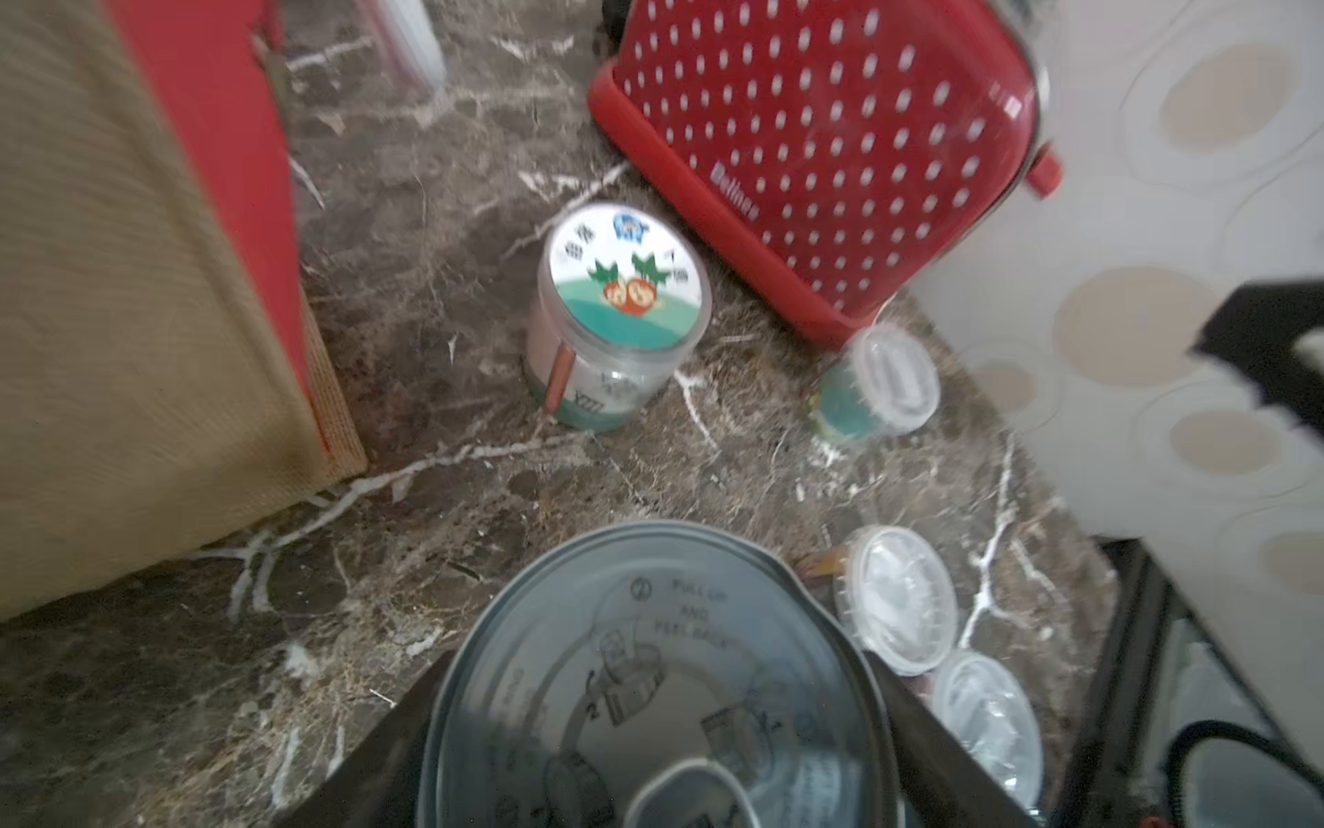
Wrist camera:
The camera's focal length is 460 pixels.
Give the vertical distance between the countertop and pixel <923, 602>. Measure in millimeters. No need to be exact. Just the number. 63
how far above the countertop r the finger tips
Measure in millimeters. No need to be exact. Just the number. 153
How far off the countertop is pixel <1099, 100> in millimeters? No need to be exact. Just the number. 161
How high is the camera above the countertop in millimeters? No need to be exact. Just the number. 253
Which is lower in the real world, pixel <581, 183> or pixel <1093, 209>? pixel <581, 183>
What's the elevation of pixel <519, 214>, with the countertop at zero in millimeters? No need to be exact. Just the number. 0
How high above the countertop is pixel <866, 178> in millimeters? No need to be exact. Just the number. 117
